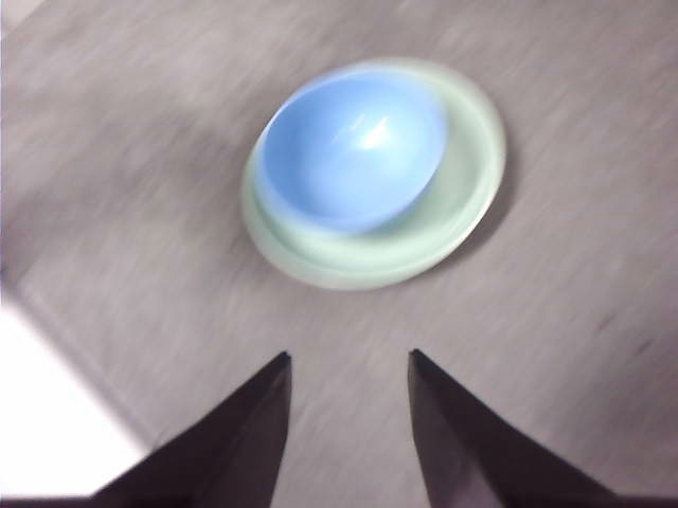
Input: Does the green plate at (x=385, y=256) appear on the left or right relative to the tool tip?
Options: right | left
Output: right
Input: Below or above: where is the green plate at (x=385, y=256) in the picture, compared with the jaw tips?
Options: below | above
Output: above
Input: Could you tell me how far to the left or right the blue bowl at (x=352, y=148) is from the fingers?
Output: right by 0.4 cm
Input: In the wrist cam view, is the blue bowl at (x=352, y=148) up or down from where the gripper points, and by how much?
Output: up by 0.9 cm
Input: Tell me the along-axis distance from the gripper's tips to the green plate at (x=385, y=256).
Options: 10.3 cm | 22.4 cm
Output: 22.4 cm
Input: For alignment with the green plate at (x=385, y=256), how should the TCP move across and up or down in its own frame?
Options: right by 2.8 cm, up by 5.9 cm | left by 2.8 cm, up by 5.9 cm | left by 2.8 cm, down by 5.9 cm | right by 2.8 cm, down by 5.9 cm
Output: right by 2.8 cm, down by 5.9 cm
